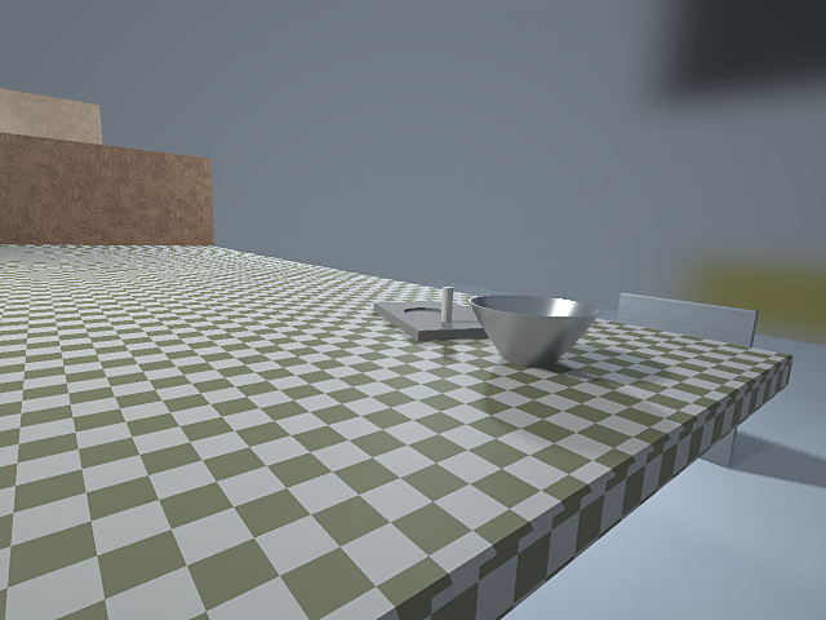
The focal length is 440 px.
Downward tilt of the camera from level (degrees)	10
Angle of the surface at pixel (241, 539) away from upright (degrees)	90
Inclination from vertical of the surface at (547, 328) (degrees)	30
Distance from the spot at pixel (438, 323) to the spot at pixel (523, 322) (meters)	0.127
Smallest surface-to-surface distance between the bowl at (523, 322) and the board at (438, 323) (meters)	0.033
